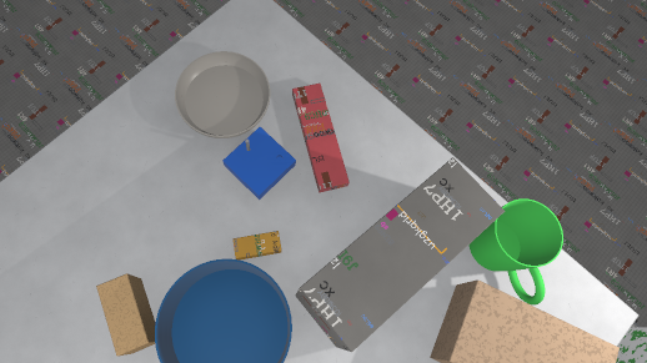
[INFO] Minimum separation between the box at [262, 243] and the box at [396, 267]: 0.052 m
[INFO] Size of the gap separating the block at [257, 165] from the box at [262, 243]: 0.049 m
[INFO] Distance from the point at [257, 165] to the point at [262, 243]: 0.103 m
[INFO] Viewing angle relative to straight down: 17°
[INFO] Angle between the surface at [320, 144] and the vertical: 90°
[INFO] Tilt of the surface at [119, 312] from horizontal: 0°
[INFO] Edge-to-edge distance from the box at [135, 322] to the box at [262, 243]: 0.117 m
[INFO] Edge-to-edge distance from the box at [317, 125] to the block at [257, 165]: 0.021 m
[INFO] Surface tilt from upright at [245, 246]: 90°
